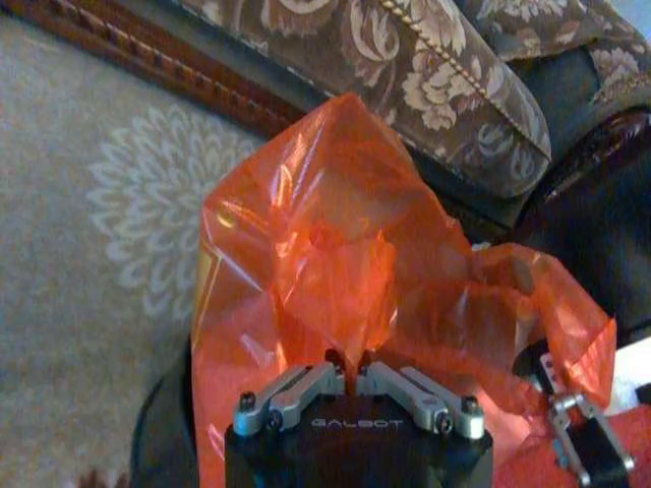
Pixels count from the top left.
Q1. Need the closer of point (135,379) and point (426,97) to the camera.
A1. point (135,379)

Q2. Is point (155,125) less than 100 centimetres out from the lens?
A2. yep

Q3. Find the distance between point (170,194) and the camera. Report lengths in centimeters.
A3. about 69.3 centimetres

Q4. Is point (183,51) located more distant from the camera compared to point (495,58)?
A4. nope

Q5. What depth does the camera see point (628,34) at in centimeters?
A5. about 102.0 centimetres

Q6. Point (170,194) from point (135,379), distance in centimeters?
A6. about 29.3 centimetres

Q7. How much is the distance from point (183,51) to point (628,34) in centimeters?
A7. about 128.4 centimetres

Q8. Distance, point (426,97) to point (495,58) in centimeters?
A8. about 25.8 centimetres

